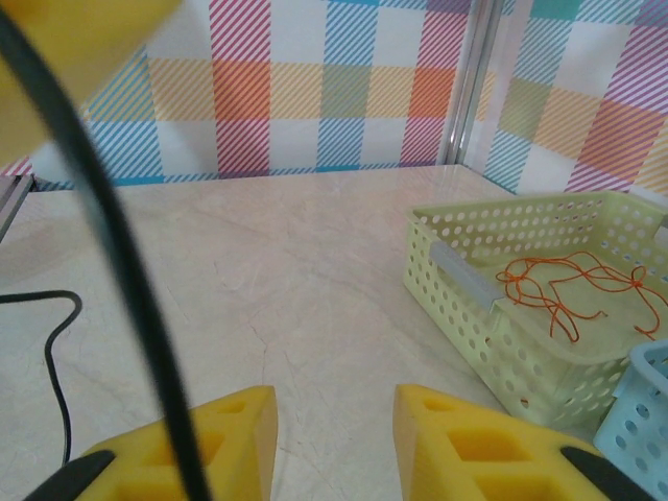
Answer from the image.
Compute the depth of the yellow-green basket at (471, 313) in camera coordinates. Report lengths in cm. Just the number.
31.5
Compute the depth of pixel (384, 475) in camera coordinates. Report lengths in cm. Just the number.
24.9
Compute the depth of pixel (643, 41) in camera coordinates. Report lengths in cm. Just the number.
49.8
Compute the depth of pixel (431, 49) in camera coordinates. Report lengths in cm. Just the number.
71.0
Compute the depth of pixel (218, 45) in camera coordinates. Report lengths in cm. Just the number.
58.6
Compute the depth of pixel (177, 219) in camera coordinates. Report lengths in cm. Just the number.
50.7
